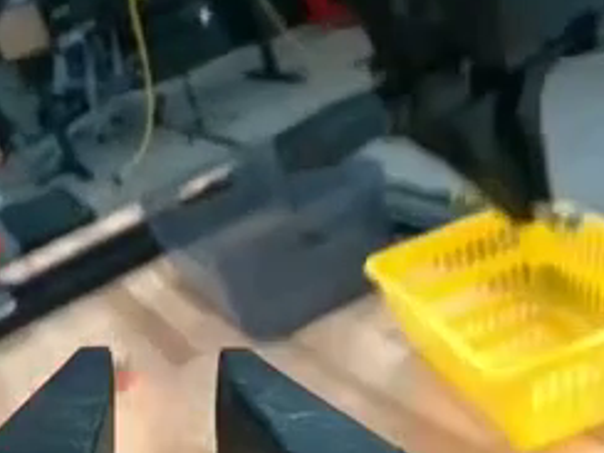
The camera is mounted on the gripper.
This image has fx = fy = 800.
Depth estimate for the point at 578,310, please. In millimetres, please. 498 millimetres, roughly.
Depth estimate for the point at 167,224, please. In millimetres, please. 705 millimetres, roughly.
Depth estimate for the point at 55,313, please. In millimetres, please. 699 millimetres, roughly.
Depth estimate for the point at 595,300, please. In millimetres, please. 485 millimetres, roughly.
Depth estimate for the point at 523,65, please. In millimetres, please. 375 millimetres, roughly.
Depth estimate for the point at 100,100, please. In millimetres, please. 3836 millimetres, roughly.
